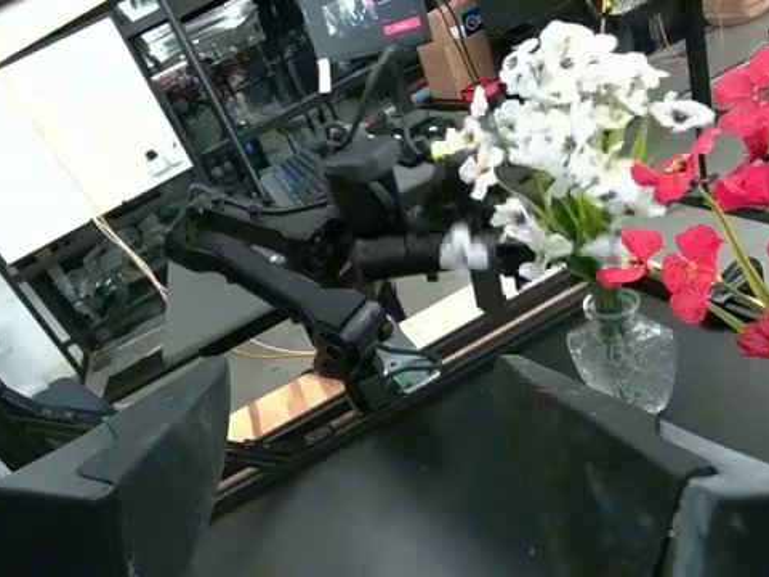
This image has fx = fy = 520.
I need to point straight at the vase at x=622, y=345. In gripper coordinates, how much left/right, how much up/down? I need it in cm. Shift 25.0 centimetres right and 15.0 centimetres down.
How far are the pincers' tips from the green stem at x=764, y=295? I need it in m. About 0.180 metres.
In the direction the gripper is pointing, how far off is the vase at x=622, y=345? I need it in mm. Approximately 311 millimetres.
